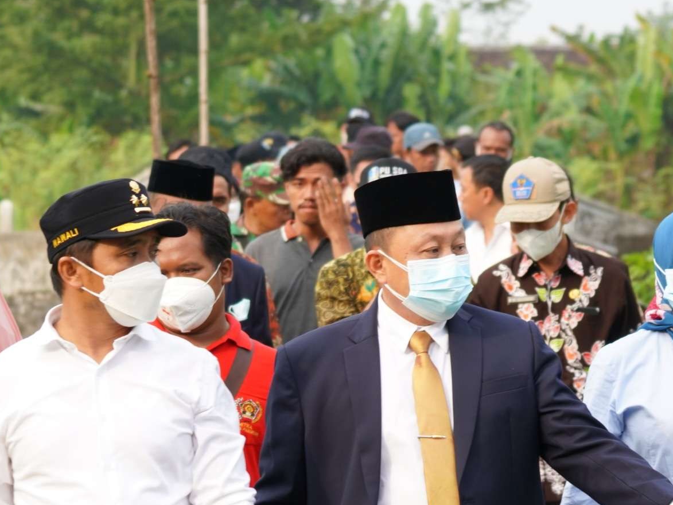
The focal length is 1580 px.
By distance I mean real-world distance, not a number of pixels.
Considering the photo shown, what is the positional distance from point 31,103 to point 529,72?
28.7 feet

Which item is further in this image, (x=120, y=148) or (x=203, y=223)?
(x=120, y=148)

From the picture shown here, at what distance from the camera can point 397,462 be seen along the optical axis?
11.4ft

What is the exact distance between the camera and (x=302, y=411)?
3560 mm

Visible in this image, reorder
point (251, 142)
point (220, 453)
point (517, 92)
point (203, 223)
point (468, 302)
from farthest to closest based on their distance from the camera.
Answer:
point (517, 92) > point (251, 142) > point (468, 302) > point (203, 223) > point (220, 453)

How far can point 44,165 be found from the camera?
23.0 metres

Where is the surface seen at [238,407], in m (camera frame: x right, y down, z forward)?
(-0.27, 0.43, 4.41)

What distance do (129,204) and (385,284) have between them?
0.63m

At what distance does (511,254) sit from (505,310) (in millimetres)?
230

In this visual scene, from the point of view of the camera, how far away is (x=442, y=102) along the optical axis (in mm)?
26139

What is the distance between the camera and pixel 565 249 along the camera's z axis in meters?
5.69

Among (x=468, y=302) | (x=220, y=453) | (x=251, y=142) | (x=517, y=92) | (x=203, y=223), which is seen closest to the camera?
(x=220, y=453)

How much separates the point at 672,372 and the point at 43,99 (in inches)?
973

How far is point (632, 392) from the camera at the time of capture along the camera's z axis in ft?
12.8

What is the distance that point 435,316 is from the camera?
11.7 ft

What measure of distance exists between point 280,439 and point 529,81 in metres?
21.1

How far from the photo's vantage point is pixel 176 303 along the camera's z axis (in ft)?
14.0

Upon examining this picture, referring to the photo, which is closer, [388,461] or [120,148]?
[388,461]

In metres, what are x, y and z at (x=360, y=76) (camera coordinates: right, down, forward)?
(0.39, -2.92, 26.71)

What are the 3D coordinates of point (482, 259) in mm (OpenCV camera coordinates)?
(653, 35, 7176)

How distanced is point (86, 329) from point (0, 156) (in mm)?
21292

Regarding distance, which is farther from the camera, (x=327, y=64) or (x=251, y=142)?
(x=327, y=64)

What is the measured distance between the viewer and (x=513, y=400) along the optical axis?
11.5ft
